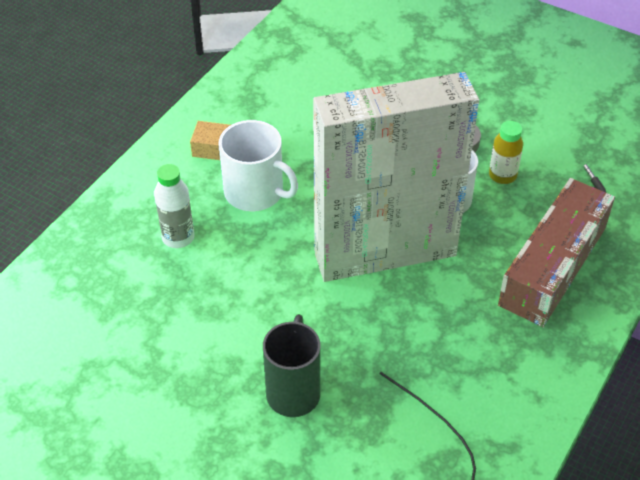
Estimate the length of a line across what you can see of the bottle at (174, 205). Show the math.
Physical size ≈ 4.3 cm
Edge pixels: (157, 208), (189, 203)
Size in the image = √((189 − 157)² + (208 − 203)²) = 32 px
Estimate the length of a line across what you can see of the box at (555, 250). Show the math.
Physical size ≈ 8.2 cm
Edge pixels: (531, 235), (581, 266)
Size in the image = √((581 − 531)² + (266 − 235)²) = 59 px
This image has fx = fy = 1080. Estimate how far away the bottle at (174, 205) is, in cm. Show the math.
Depth = focal length × physical size ÷ size in the image = 1080 × 4.3 ÷ 32 = 145.1 cm
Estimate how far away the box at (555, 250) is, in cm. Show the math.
Depth = focal length × physical size ÷ size in the image = 1080 × 8.2 ÷ 59 = 150.1 cm
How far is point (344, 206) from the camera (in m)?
1.375
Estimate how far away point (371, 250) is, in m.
1.456
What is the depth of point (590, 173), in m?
1.605
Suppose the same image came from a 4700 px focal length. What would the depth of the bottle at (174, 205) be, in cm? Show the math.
Depth = focal length × physical size ÷ size in the image = 4700 × 4.3 ÷ 32 = 631.6 cm
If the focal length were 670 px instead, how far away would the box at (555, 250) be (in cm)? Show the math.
Depth = focal length × physical size ÷ size in the image = 670 × 8.2 ÷ 59 = 93.1 cm
